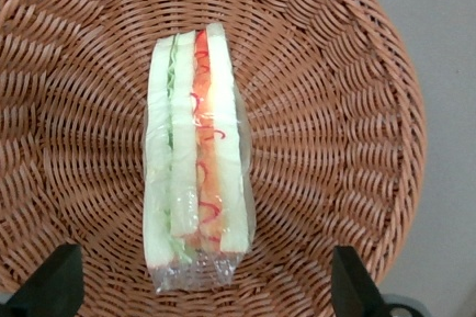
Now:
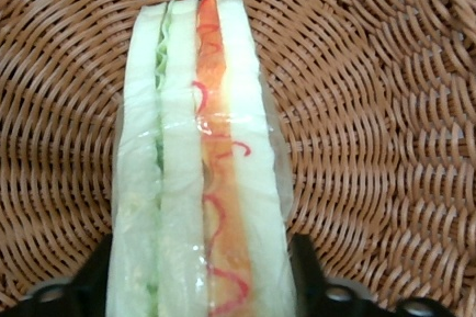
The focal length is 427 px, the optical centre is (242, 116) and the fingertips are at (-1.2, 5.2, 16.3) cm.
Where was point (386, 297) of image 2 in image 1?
[337, 239]
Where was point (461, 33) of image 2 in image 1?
[375, 52]
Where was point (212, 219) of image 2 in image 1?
[201, 175]
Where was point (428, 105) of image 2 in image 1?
[362, 101]
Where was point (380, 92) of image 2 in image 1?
[330, 91]
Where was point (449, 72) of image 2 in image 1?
[372, 78]
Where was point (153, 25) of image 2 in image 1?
[165, 53]
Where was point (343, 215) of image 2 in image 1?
[306, 181]
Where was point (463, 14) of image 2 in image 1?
[374, 40]
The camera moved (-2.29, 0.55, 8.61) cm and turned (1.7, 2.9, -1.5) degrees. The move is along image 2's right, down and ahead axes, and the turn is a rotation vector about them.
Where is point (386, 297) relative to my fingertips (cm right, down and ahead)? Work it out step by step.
Match in image 1: (337, 239)
Lens distortion: small
Without the rotation = (337, 239) rotated by (-1.7, -2.9, 1.5) degrees = (312, 254)
Disparity in x = 312 − 386 = -74 px
Pixels from centre = 312 − 242 = 70 px
Depth = (focal length × move right − pixels from centre × move ahead) / disparity = (427 × (-2.29) − 70 × 8.61) / (-74) = (-977.83 − 602.7) / (-74) = -1580.53 / (-74) = 21.4 cm
Right of the camera ≈ 7.3 cm
Down from the camera ≈ 9.2 cm
From the fingertips = (right, down, depth) − fingertips = (7.3, 9.2, 21.4) − (-1.2, 5.2, 16.3) = (8.5, 4.0, 5.1) cm
Between the fingers? no
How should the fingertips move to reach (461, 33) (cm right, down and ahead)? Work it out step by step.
Match in image 1: (375, 52)
Lens distortion: small
Without the rotation = (375, 52) rotated by (-1.7, -2.9, 1.5) degrees = (353, 69)
Disparity in x = 353 − 461 = -108 px
Pixels from centre = 353 − 242 = 111 px
Depth = (focal length × move right − pixels from centre × move ahead) / disparity = (427 × (-2.29) − 111 × 8.61) / (-108) = (-977.83 − 955.71) / (-108) = -1933.54 / (-108) = 17.9 cm
Right of the camera = (x − centre x) × depth / focal length = (461 − 242) × 17.9 / 427 = 9.2 cm
Down from the camera = (y − centre y) × depth / focal length = (33 − 116) × 17.9 / 427 = -3.5 cm
From the fingertips = (right, down, depth) − fingertips = (9.2, -3.5, 17.9) − (-1.2, 5.2, 16.3) = (10.4, -8.7, 1.6) cm
Between the fingers? no
